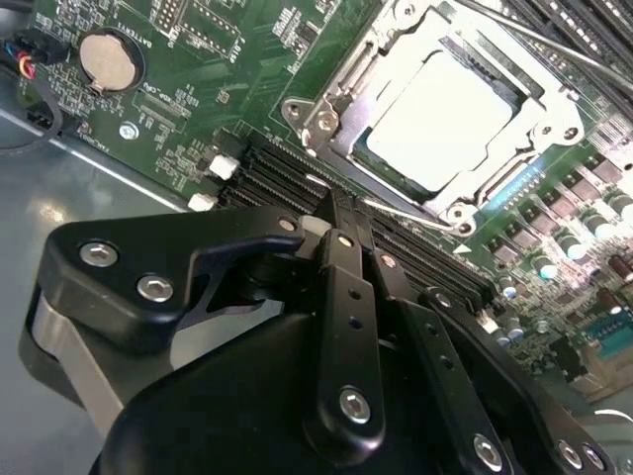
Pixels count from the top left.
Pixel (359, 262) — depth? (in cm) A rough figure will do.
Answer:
Pixel (359, 262) sits about 11 centimeters away.
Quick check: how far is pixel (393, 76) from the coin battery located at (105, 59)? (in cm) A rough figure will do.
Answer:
Around 10 centimeters.
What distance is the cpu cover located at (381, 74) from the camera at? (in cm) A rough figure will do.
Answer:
Maybe 14 centimeters.
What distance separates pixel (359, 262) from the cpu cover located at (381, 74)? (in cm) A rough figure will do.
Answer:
Just about 7 centimeters.
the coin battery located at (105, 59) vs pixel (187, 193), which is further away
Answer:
Probably pixel (187, 193).
